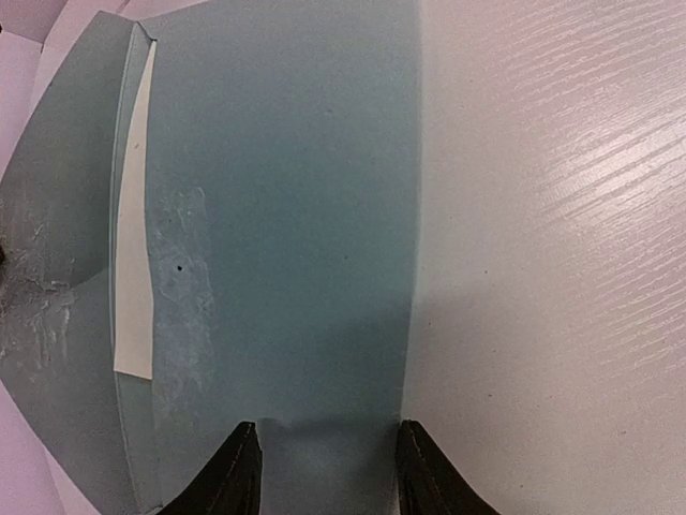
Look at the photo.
camera depth of the spot at <255, 313> (mm): 115
d(the spot at <595, 367>, the spot at <311, 100>) (mm): 112
depth of the spot at <254, 366> (mm): 114
estimated depth of the spot at <511, 91> (mm): 84
extra camera distance the spot at <311, 100> compared to the spot at <595, 367> (mm): 40
Euclidean distance the spot at <254, 366> to the spot at <436, 303> (mm): 62
